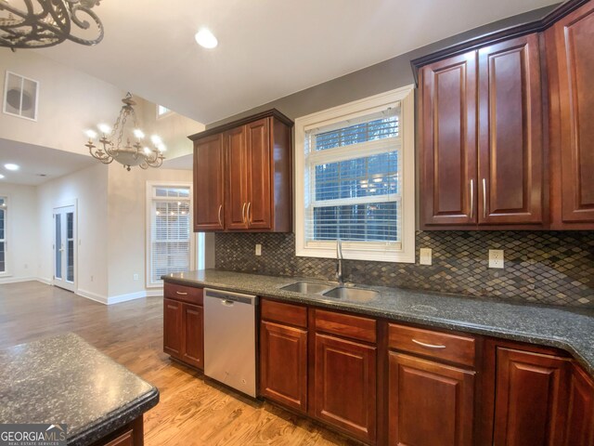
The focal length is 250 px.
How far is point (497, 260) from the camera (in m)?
1.700
